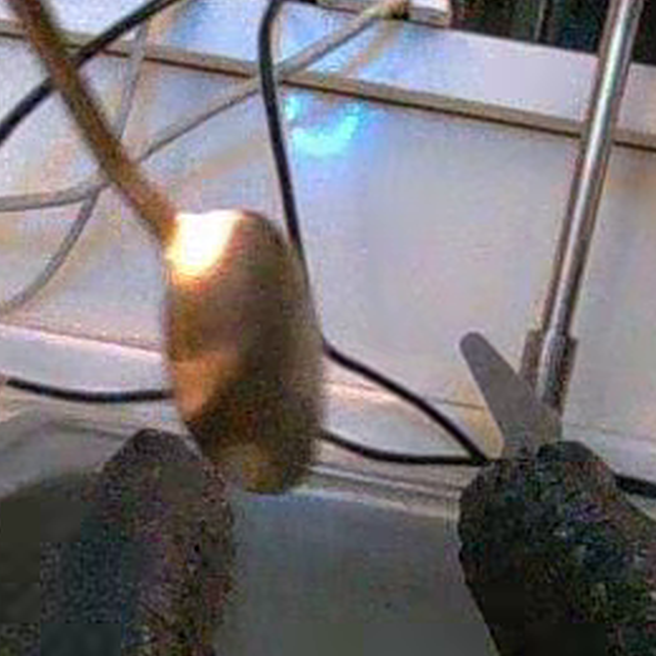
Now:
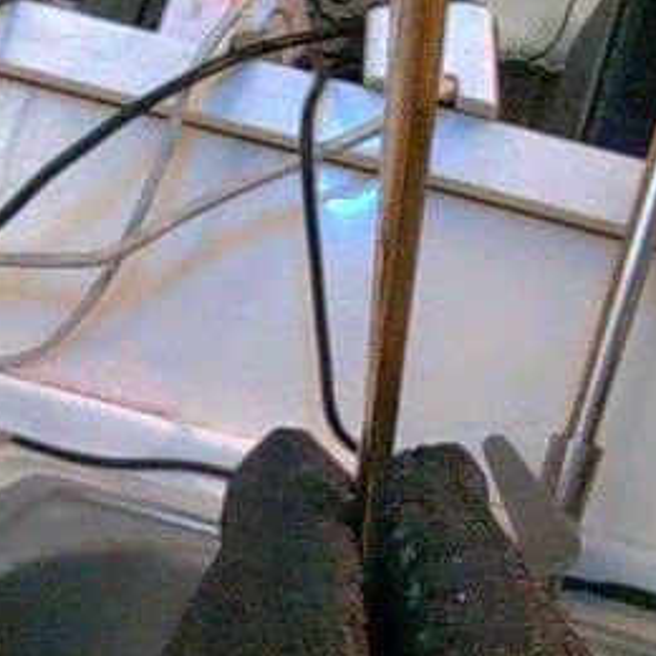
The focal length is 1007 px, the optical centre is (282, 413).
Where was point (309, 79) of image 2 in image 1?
[263, 3]
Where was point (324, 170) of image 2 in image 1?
[286, 92]
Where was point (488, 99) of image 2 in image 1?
[440, 7]
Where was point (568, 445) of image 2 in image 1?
[544, 339]
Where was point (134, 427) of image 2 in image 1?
[126, 362]
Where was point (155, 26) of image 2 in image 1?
out of view
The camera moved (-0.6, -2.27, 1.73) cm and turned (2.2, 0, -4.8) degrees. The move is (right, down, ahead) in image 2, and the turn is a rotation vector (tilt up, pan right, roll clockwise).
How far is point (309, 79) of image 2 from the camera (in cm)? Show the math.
Same point in image 1: (263, 3)
Lens distortion: small
With the camera's turn undone = (263, 3) rotated by (-2.2, 0, 4.8) degrees = (296, 47)
Disparity in y = 47 - 79 = -32 px
Pixels from centre = 47 - 413 = -366 px
Depth = (focal length * move down - pixels from centre * move ahead) / disparity = (1007 * (-2.27) - (-366) * 1.73) / (-32) = (-2285.89 - (-633.18)) / (-32) = -1652.71 / (-32) = 51.6 cm
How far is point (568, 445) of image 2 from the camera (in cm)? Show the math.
Same point in image 1: (544, 339)
Lens distortion: small
With the camera's turn undone = (544, 339) rotated by (-2.2, 0, 4.8) degrees = (547, 400)
Disparity in y = 400 - 445 = -45 px
Pixels from centre = 400 - 413 = -13 px
Depth = (focal length * move down - pixels from centre * move ahead) / disparity = (1007 * (-2.27) - (-13) * 1.73) / (-45) = (-2285.89 - (-22.49)) / (-45) = -2263.4 / (-45) = 50.3 cm
